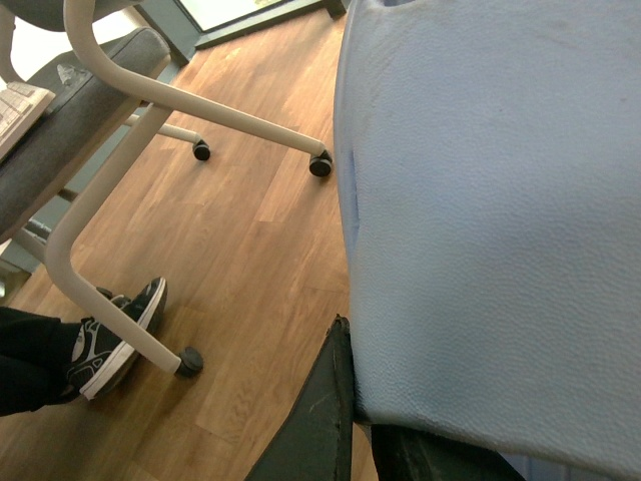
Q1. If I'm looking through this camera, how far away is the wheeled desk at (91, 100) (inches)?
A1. 19.8 inches.

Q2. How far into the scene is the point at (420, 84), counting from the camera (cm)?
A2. 7.1 centimetres.

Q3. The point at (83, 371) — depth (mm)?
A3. 769 millimetres.

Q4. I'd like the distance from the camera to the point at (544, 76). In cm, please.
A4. 6.2 centimetres.

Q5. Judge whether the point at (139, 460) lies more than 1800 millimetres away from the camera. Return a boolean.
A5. False

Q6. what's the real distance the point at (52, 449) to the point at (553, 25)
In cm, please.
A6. 116.2 centimetres.

